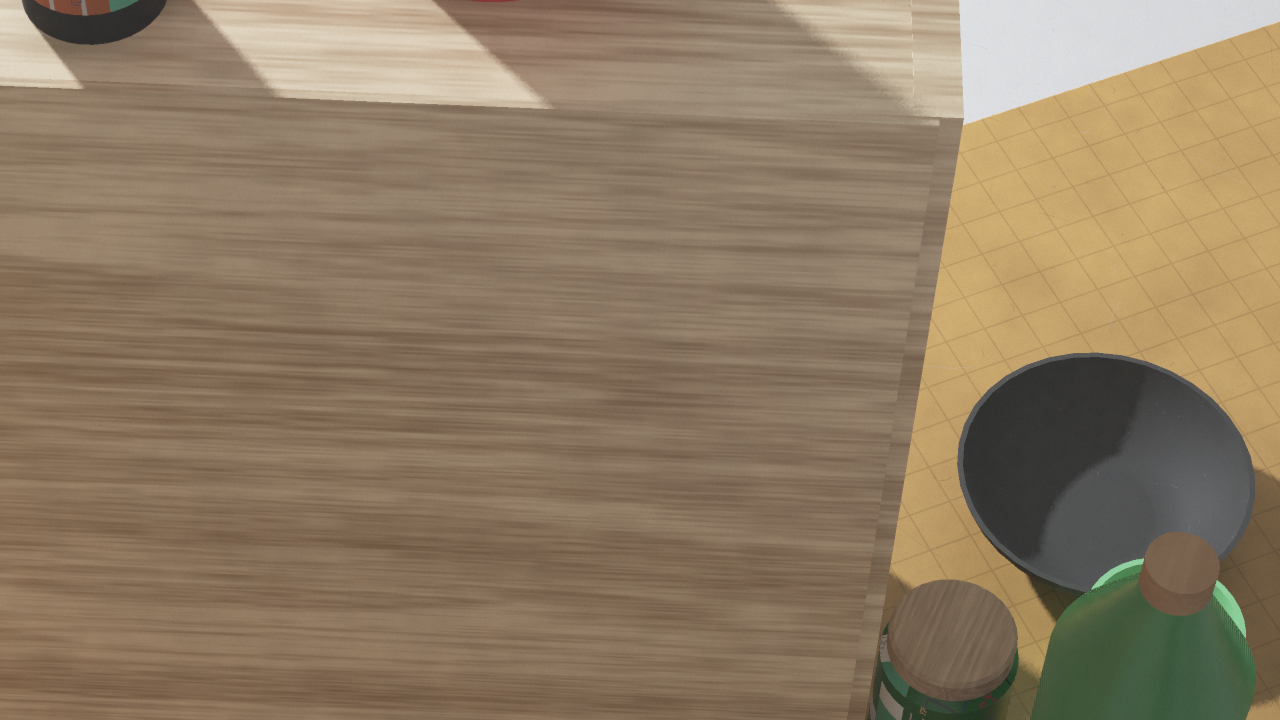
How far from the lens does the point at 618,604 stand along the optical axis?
1.331 m

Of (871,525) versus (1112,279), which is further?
(1112,279)

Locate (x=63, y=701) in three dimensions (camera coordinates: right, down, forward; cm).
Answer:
(-26.2, 15.5, 141.0)

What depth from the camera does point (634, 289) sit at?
1.160m

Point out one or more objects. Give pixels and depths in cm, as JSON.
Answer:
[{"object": "jar", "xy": [946, 656], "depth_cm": 144.9}]

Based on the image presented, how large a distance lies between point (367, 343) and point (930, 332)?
1.912 feet

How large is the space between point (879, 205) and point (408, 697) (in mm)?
398

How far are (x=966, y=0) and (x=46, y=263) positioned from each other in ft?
5.404

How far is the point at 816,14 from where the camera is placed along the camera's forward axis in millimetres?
1112

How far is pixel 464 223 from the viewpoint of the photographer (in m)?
1.132

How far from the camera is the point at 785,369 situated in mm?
1196

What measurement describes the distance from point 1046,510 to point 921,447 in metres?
0.076

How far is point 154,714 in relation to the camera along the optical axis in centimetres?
141.7

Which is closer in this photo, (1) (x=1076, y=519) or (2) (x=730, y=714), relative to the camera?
(2) (x=730, y=714)

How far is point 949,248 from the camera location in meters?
1.747

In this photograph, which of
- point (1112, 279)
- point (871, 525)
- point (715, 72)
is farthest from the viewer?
point (1112, 279)

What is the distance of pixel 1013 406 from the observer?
1.647 meters

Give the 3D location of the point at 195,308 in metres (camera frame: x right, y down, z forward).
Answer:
(-0.168, -0.020, 1.177)
